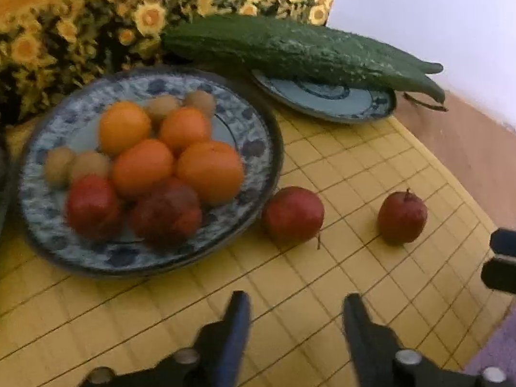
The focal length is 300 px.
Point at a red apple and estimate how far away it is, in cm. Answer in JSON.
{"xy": [403, 212], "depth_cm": 16.2}
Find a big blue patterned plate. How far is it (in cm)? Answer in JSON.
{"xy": [243, 125], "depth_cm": 18.9}
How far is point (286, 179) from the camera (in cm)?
18.6
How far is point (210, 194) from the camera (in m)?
0.14
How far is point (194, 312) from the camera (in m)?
0.13
